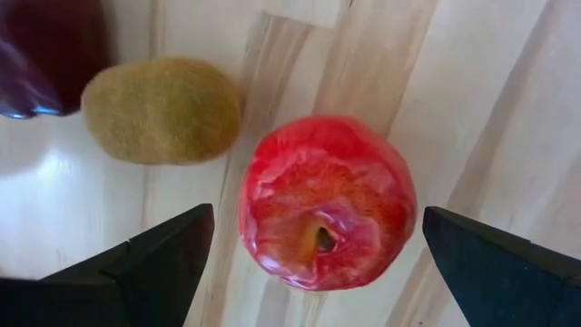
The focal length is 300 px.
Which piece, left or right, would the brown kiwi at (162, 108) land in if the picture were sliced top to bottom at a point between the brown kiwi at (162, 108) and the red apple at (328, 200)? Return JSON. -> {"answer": "left"}
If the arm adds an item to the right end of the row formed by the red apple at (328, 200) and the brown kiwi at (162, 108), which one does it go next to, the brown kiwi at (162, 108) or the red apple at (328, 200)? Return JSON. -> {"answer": "the red apple"}
